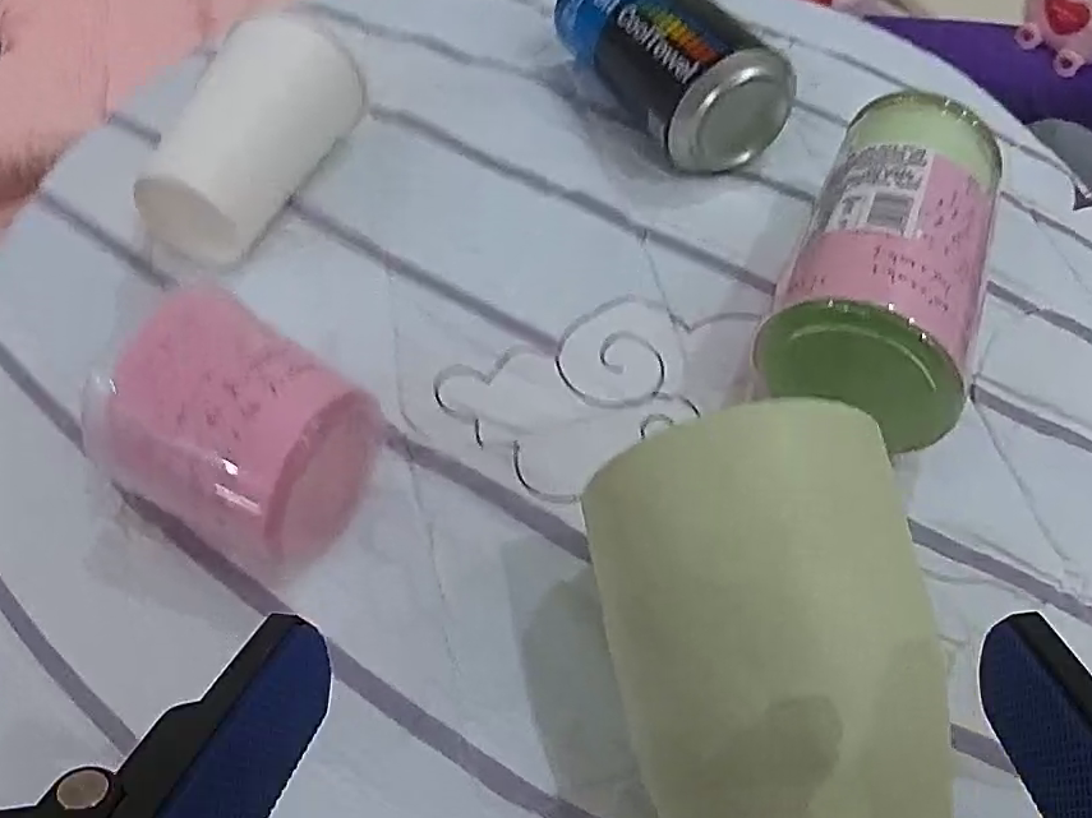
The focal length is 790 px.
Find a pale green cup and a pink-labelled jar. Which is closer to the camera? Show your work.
Pale green cup: pixel (769, 666), depth ≈ 14.3 cm
Pink-labelled jar: pixel (884, 271), depth ≈ 21.4 cm
Depths: 14.3 < 21.4
Closer: pale green cup
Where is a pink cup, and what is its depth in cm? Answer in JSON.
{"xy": [219, 437], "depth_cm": 17.5}
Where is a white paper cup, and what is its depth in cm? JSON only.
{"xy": [244, 143], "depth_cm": 24.9}
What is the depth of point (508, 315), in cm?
27.2
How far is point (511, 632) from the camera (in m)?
0.206
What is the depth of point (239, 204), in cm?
25.0
